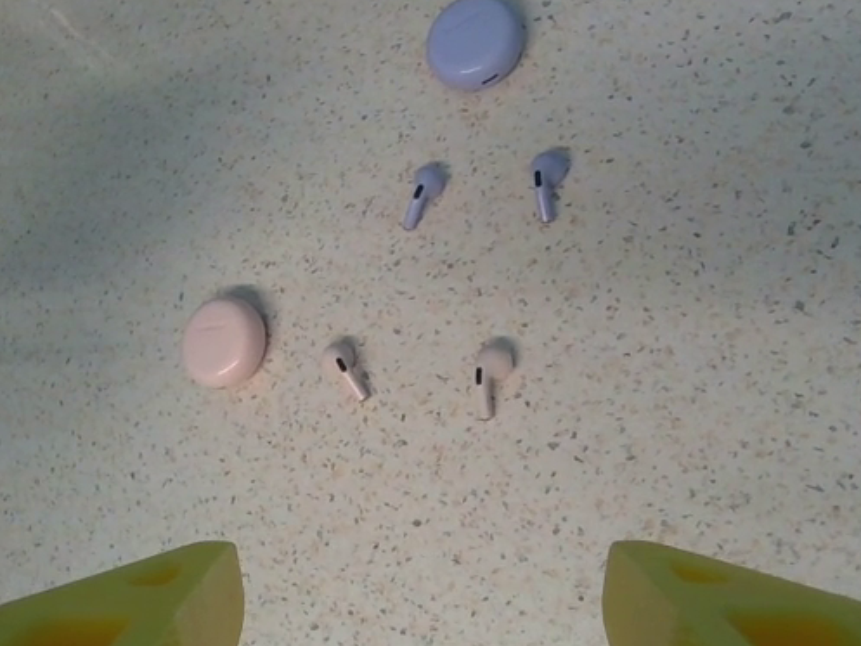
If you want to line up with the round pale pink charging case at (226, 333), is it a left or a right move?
left
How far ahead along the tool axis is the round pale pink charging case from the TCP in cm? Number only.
24.4
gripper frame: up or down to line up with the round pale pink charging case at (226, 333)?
down
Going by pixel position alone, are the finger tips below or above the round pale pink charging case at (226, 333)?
below
